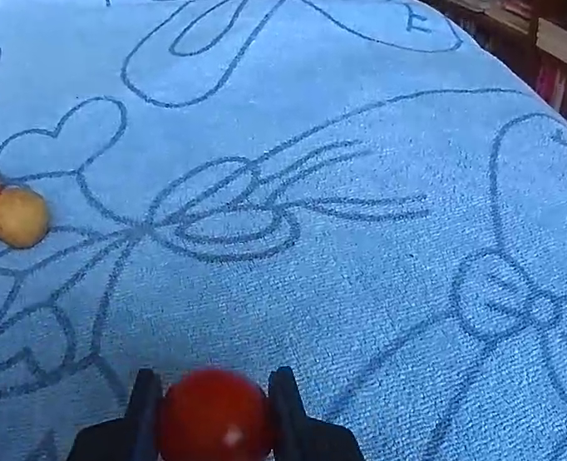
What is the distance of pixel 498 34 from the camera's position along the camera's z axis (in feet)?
5.126

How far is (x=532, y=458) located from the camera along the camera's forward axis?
0.429 ft

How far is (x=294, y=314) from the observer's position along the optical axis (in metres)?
0.171

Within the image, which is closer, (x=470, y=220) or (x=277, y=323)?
(x=277, y=323)

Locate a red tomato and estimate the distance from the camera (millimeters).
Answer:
(216, 426), 104 millimeters

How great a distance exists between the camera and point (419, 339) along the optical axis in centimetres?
16.3

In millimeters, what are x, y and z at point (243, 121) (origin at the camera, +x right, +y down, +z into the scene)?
(-20, -56, 255)

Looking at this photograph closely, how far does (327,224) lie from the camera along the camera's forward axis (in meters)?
0.203

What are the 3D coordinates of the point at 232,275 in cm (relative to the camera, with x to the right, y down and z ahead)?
(-1.8, 1.6, 18.4)

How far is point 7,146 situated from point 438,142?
224 mm

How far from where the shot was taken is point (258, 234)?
0.653ft

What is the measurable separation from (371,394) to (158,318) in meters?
0.076

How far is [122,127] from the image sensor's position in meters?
0.253

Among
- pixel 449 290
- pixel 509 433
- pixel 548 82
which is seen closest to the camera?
pixel 509 433

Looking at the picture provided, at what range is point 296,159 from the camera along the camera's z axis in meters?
0.233

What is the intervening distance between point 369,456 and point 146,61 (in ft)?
0.858

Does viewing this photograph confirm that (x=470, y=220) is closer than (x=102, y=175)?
Yes

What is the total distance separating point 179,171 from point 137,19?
0.651ft
